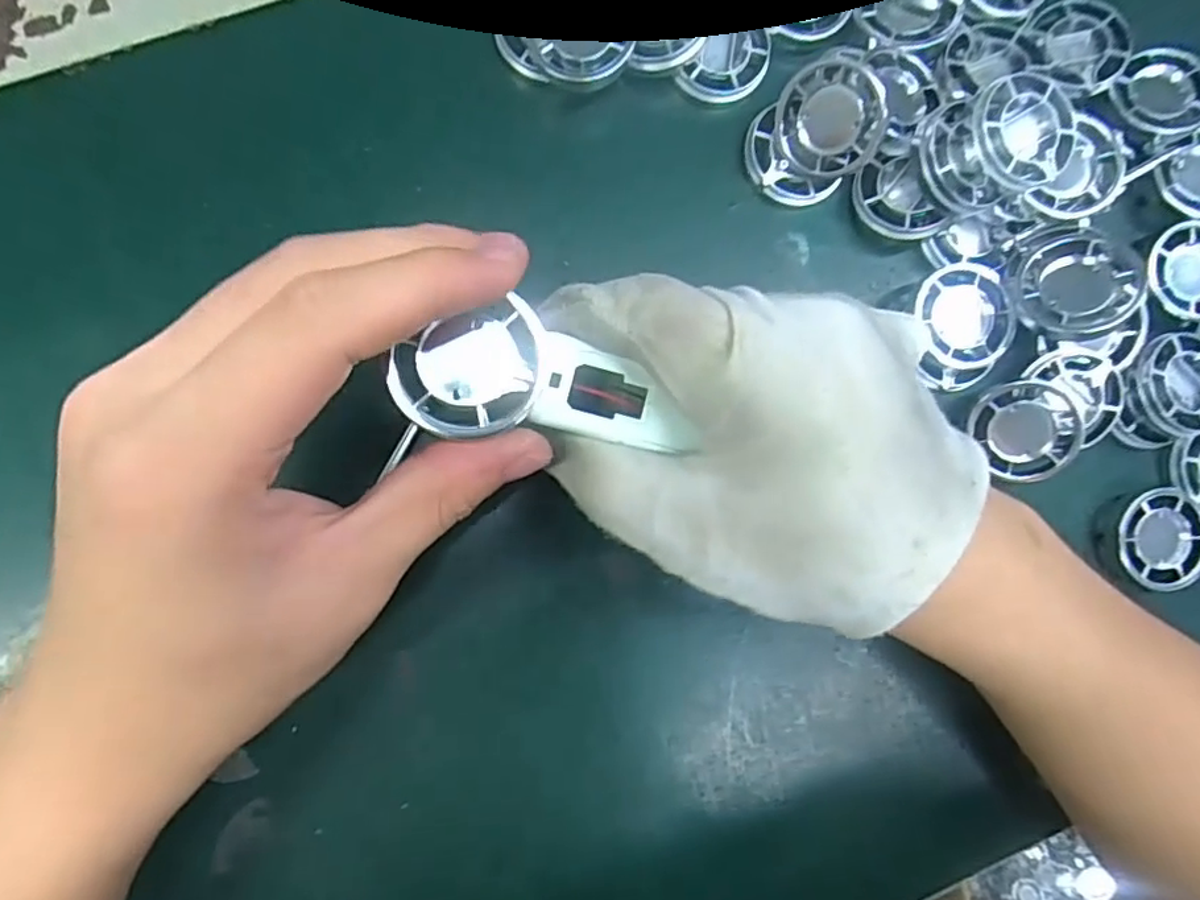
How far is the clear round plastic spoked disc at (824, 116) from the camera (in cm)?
26.1
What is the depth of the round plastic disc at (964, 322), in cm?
27.6
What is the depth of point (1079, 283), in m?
0.259
